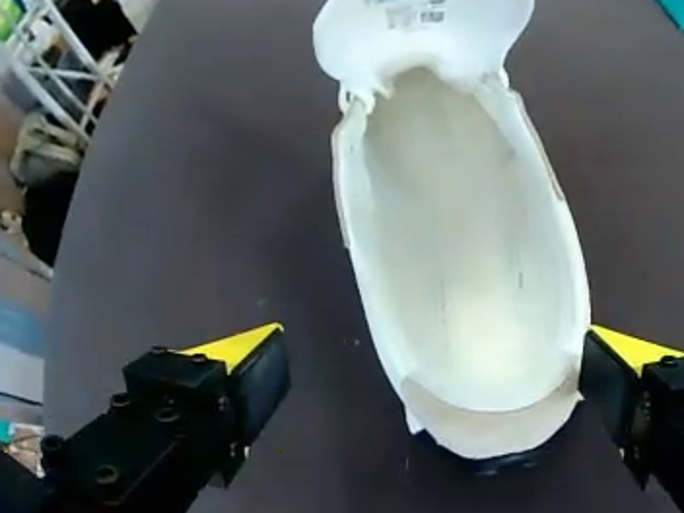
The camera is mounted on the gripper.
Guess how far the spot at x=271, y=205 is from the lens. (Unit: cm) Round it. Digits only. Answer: 29
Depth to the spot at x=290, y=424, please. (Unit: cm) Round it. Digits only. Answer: 23
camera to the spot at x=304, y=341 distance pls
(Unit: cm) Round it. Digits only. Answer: 25
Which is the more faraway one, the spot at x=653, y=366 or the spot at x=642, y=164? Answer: spot at x=642, y=164
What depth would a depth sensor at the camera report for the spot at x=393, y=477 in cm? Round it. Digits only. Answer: 20
